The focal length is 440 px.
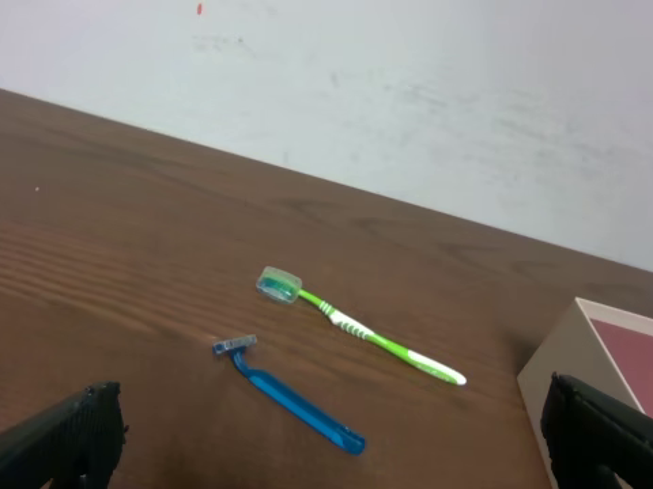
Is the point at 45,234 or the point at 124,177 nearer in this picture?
the point at 45,234

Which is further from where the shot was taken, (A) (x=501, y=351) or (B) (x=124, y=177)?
(B) (x=124, y=177)

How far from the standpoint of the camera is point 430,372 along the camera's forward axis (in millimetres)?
347

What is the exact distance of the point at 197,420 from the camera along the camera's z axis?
0.870 ft

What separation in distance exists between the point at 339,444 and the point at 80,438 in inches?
8.70

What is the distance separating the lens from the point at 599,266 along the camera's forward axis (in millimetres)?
624

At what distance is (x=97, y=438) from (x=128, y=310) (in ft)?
0.85

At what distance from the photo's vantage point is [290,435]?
27.4cm

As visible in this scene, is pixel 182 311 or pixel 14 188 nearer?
pixel 182 311

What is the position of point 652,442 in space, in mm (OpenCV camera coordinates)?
(50, 30, 67)

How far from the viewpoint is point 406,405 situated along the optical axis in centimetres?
32.0

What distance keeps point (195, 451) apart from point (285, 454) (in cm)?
5.2

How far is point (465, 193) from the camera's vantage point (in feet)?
2.01

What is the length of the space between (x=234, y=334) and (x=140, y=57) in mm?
404

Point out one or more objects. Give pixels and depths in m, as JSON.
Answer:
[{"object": "blue razor", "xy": [295, 400], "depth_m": 0.289}, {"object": "green toothbrush", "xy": [362, 330], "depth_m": 0.362}]

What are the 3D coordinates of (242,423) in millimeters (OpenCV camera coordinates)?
(-52, 111, 272)

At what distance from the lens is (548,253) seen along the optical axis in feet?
2.02

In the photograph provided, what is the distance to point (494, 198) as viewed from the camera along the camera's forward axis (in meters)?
0.62
